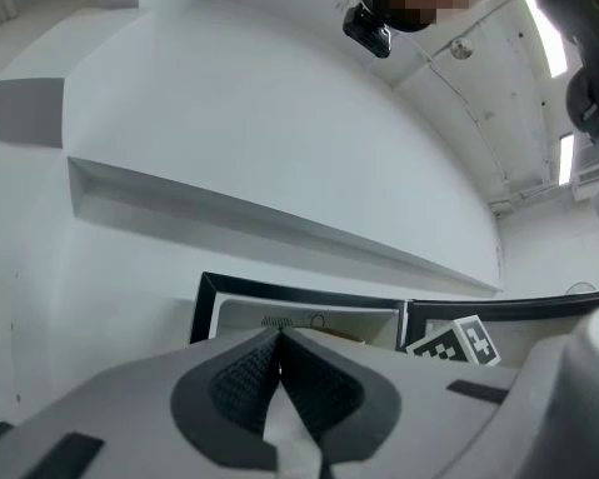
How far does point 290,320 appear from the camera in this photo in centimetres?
47.6

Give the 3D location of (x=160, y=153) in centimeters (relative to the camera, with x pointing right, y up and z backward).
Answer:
(-39.9, 25.7, -43.4)

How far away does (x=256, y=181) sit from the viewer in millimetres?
578

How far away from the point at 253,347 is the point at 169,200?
2.187ft

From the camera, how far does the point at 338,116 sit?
34.83 inches

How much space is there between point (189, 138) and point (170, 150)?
0.075m

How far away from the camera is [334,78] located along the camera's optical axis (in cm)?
99.2

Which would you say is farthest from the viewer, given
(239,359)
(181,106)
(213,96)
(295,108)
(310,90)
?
(310,90)

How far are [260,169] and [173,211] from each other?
338 mm

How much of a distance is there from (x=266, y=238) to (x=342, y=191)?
361 mm

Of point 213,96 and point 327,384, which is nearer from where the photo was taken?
point 327,384

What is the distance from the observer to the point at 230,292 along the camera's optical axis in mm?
227

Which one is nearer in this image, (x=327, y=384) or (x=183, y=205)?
(x=327, y=384)

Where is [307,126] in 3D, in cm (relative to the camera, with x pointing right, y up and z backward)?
(4.2, 48.5, -74.7)

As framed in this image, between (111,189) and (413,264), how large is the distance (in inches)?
63.83

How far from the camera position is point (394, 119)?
4.175ft

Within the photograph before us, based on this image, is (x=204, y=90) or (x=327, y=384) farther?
(x=204, y=90)

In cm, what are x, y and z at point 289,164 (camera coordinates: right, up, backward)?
(-3.2, 27.3, -65.7)

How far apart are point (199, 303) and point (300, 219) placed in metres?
0.499

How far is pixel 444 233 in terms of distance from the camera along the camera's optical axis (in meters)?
1.310

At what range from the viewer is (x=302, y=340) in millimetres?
92

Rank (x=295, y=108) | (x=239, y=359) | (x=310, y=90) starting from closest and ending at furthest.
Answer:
(x=239, y=359)
(x=295, y=108)
(x=310, y=90)

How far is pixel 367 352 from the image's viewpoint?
0.256 feet
